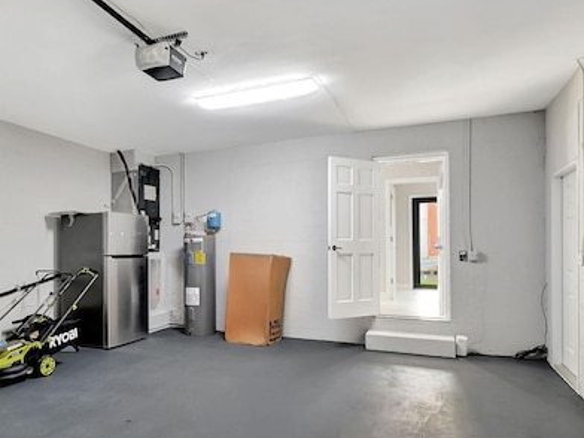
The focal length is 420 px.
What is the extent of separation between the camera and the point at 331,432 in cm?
288

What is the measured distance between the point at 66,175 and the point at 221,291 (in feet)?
8.96

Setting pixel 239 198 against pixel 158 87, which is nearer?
pixel 158 87

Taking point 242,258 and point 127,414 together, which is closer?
point 127,414

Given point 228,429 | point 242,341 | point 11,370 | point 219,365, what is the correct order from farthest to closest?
point 242,341 > point 219,365 > point 11,370 > point 228,429

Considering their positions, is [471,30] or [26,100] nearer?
[471,30]

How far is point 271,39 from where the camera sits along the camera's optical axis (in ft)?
9.98

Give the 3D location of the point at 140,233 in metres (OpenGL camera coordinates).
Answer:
(-2.15, -0.20, -5.70)

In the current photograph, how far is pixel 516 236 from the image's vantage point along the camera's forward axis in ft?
16.9

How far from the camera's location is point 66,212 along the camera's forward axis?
17.2 ft

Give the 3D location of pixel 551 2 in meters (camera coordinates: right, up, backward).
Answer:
(1.54, 1.31, -2.82)

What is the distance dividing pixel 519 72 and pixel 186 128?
3474 millimetres

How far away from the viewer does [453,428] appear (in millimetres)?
3056

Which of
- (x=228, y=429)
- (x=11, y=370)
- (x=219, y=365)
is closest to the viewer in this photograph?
(x=228, y=429)

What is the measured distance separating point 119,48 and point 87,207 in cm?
346

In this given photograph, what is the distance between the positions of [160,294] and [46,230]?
1935mm

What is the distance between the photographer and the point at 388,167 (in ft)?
27.9

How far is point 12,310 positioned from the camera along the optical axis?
456cm

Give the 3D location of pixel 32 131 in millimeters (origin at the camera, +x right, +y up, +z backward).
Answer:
(-3269, 1091, -4929)

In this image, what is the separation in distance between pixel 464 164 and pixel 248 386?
142 inches

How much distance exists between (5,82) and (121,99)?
1.01 metres

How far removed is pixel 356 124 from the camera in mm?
5370

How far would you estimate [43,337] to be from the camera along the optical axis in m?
4.16
